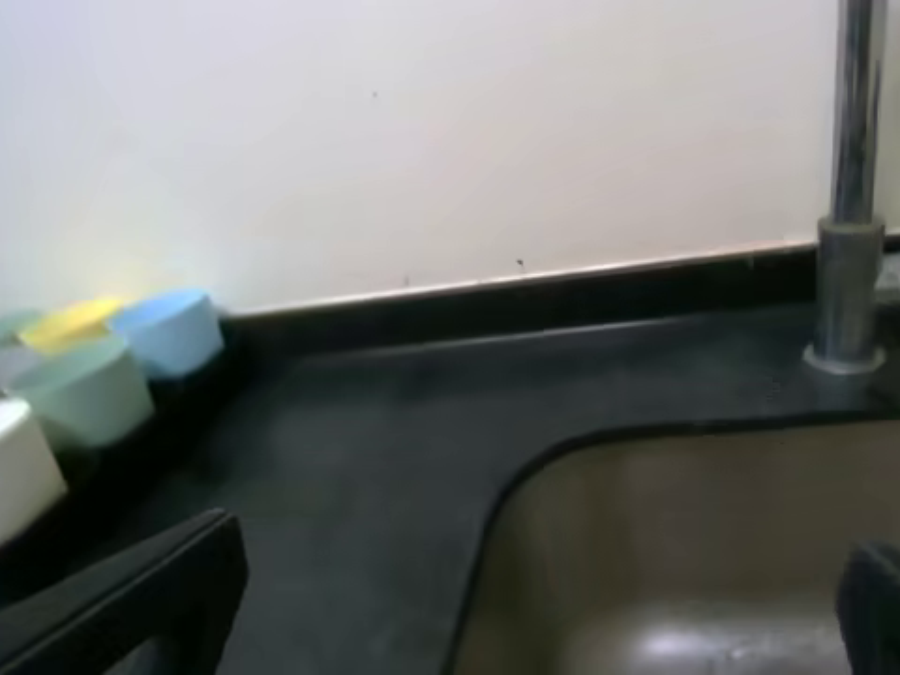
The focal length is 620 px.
1. To center the gripper on the green cup located at (83, 390), go left or right?
Left
2. Let me know the depth of the green cup located at (83, 390). Answer in cm.
39.9 cm
3. Please report the left/right offset of the faucet from the gripper. Answer in cm.
18.6 cm right
4. How far ahead of your fingertips is the faucet, counting only the way the gripper faces? Answer in cm.
26.7 cm
5. Is the white cup located at (4, 484) less than 20 cm from the gripper's fingertips? Return a boolean.
False
